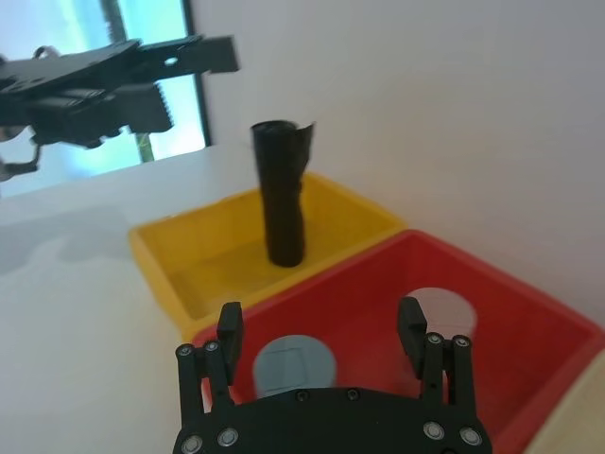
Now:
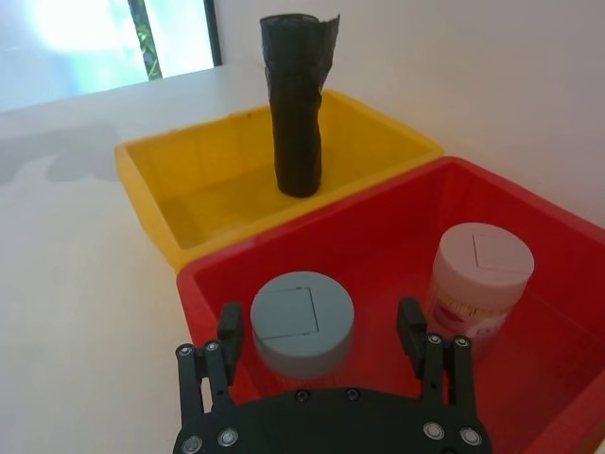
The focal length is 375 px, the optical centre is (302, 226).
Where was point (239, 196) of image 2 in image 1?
[234, 268]
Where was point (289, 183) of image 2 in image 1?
[278, 256]
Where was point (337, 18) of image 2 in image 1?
[311, 125]
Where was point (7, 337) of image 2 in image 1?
[29, 408]
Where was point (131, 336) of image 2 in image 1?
[144, 400]
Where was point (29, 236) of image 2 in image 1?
[45, 313]
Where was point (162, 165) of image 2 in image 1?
[166, 245]
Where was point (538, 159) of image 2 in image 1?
[485, 227]
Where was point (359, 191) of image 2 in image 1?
[337, 263]
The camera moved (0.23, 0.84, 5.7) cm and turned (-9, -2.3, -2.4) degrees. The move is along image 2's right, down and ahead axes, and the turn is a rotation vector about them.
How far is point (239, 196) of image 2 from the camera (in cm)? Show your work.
Match in image 1: (234, 268)
Lens distortion: small
Corrected for the turn = (234, 268) rotated by (9, 2.3, 2.4) degrees = (249, 206)
Disparity in x = 249 − 239 = 10 px
Pixels from centre = 249 − 302 = -53 px
Depth = (focal length × move right − pixels from centre × move ahead) ÷ disparity = (375 × 0.23 − (-53) × 5.7) ÷ 10 = (86.25 − (-302.1)) ÷ 10 = 388.35 ÷ 10 = 38.8 cm
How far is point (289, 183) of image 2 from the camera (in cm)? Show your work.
Match in image 1: (278, 256)
Lens distortion: small
Corrected for the turn = (278, 256) rotated by (9, 2.3, 2.4) degrees = (293, 196)
Disparity in y = 196 − 183 = 13 px
Pixels from centre = 196 − 226 = -30 px
Depth = (focal length × move down − pixels from centre × move ahead) ÷ disparity = (375 × 0.84 − (-30) × 5.7) ÷ 13 = (315 − (-171)) ÷ 13 = 486 ÷ 13 = 37.4 cm
